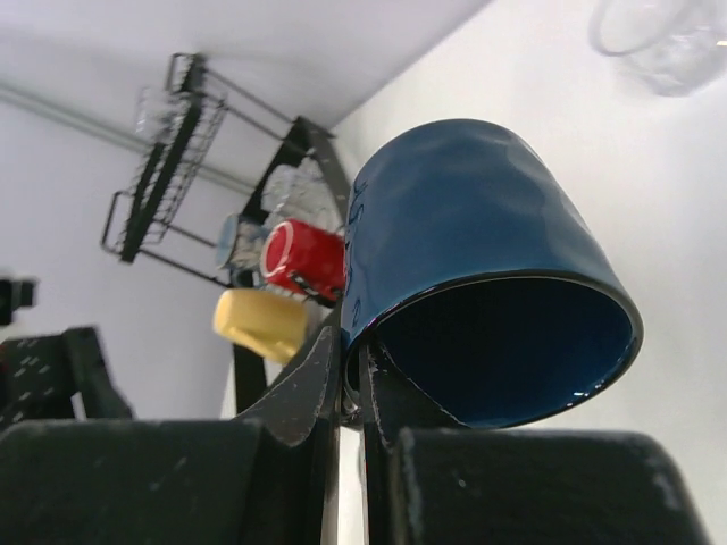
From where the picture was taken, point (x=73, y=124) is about 811 mm away.
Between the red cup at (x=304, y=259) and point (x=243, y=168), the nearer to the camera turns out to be the red cup at (x=304, y=259).
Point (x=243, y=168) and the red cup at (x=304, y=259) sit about 522 mm from each other.
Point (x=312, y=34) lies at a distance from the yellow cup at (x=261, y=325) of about 394 mm.
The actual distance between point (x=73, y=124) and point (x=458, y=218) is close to 933 mm.
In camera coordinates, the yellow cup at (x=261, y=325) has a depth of 551 mm.
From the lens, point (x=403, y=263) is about 112 mm away.
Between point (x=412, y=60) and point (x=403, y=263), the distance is 588 mm.
